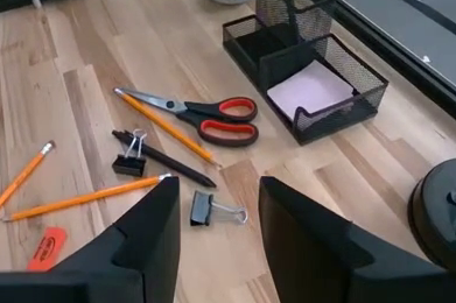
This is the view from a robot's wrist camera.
Input: how far forward must the claw go to be level with the organizer at 306,62
Measure in cm.
Output: 37.5 cm.
Input: Looking at the image, how far left or right of the fingertips is the organizer at 306,62? Measure in cm.
Output: 13.5 cm to the right.
